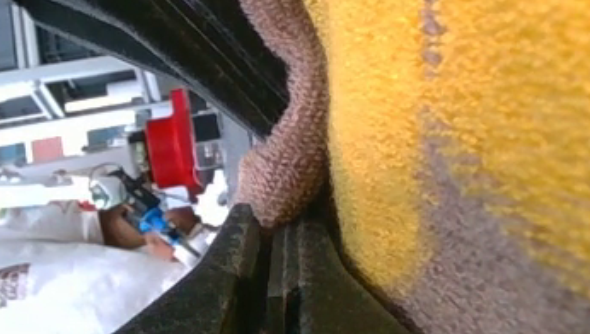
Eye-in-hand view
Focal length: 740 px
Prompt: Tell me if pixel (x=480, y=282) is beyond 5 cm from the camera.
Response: yes

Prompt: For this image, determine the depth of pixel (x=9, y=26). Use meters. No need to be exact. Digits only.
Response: 2.16

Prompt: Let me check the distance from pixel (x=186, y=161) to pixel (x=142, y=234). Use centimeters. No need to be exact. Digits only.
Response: 19

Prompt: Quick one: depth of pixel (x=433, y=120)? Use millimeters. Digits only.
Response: 72

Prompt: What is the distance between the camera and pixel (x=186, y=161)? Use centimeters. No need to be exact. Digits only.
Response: 108

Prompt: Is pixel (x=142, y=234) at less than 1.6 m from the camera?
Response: yes

